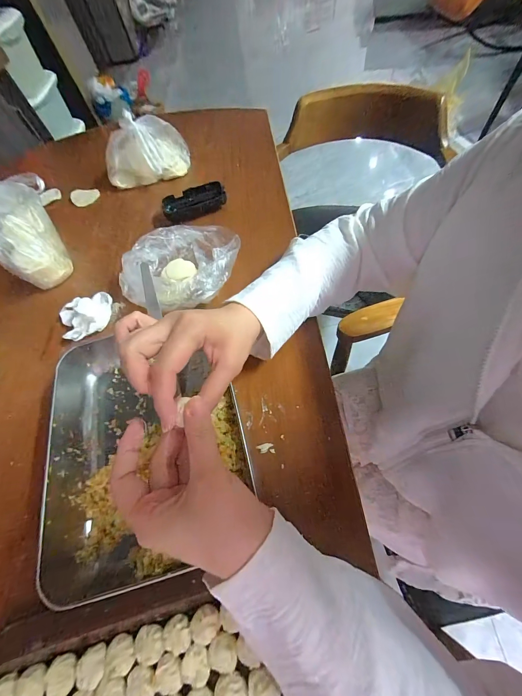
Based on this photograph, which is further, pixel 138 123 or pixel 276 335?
pixel 138 123

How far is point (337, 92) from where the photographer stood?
33.34 inches

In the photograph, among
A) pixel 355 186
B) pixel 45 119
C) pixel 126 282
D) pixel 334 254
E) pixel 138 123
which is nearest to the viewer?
pixel 334 254

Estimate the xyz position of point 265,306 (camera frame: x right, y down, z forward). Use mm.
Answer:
(4, -43, 299)

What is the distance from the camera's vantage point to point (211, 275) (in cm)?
39.7

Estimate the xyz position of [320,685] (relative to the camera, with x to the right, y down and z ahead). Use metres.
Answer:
(0.034, 0.192, 0.166)

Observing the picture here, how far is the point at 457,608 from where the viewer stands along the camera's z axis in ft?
1.650

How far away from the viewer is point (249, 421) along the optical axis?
0.325m

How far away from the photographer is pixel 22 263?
0.441 metres

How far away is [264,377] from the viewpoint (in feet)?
1.135

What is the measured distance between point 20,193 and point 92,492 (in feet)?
1.606

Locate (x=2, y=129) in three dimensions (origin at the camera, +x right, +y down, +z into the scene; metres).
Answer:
(-0.867, -0.731, 0.978)

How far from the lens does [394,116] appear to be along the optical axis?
2.779 ft

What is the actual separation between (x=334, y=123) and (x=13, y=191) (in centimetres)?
85.4

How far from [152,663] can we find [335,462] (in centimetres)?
22.0

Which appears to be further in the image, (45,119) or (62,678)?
(45,119)

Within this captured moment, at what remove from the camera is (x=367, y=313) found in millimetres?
554

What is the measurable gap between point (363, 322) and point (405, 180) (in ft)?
6.321

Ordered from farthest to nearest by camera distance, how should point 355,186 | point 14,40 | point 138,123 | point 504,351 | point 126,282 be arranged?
point 355,186
point 14,40
point 138,123
point 126,282
point 504,351

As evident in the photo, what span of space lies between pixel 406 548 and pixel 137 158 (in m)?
0.845

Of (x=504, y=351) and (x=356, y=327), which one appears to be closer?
(x=504, y=351)

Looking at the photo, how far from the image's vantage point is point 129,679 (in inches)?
9.04

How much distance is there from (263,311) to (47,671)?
1.167 ft
